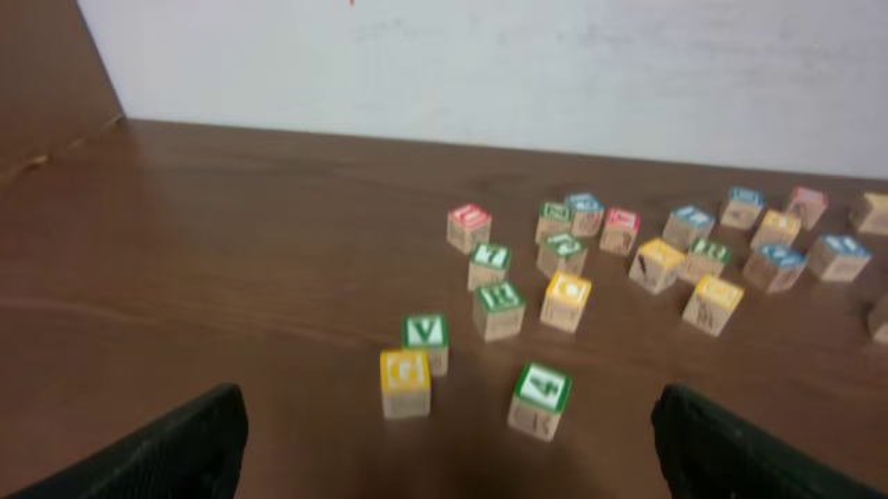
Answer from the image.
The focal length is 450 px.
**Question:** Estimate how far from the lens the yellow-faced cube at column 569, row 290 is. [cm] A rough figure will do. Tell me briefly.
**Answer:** The yellow-faced cube at column 569, row 290 is at a depth of 35 centimeters.

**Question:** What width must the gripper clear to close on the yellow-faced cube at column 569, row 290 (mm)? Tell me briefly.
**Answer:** For the yellow-faced cube at column 569, row 290, the width is 29 millimeters.

